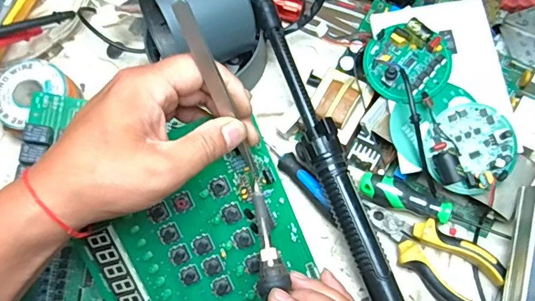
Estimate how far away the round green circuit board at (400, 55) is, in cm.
36.0
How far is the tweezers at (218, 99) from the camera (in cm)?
28.1
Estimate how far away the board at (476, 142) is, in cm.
34.9
